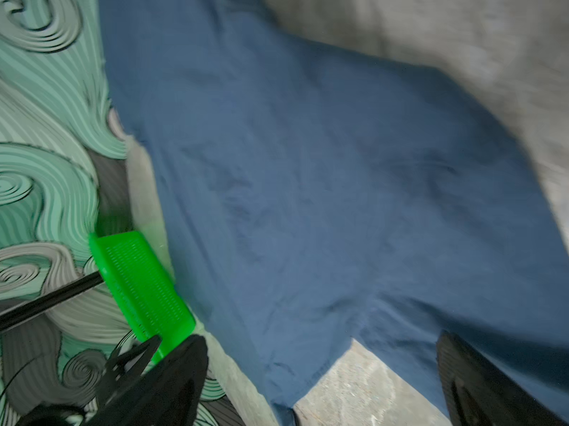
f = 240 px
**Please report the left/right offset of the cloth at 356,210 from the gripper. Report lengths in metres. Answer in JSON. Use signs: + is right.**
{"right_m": 0.030}

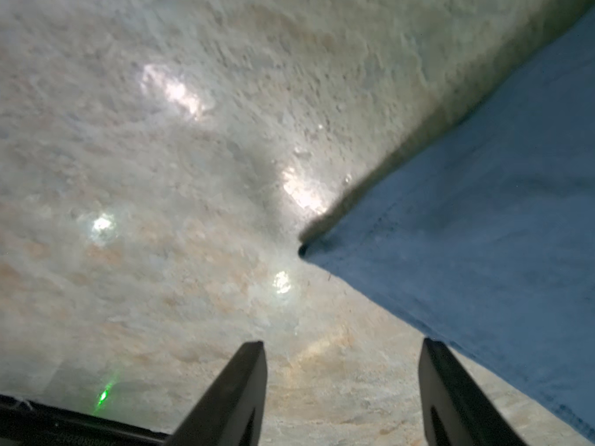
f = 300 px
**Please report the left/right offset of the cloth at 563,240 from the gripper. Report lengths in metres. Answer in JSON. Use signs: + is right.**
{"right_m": 0.093}

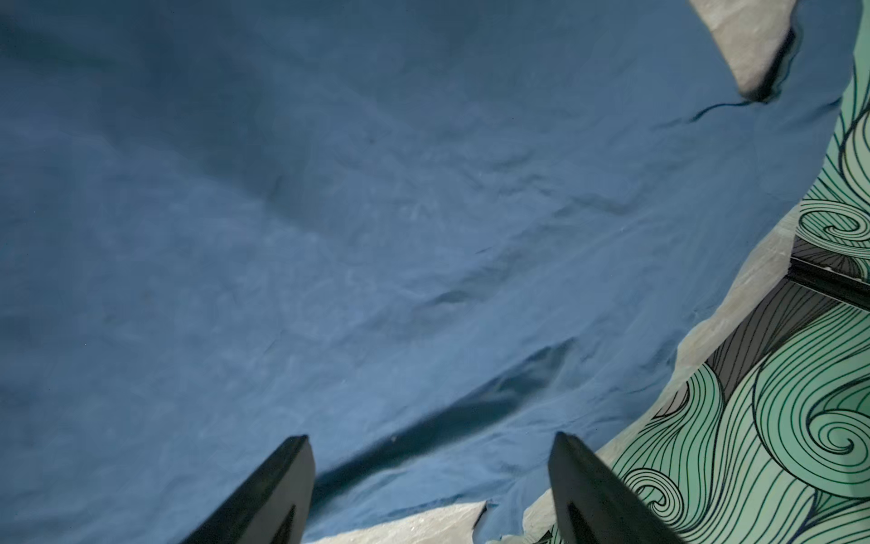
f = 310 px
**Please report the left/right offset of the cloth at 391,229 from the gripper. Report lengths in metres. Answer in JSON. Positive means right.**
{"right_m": -0.020}

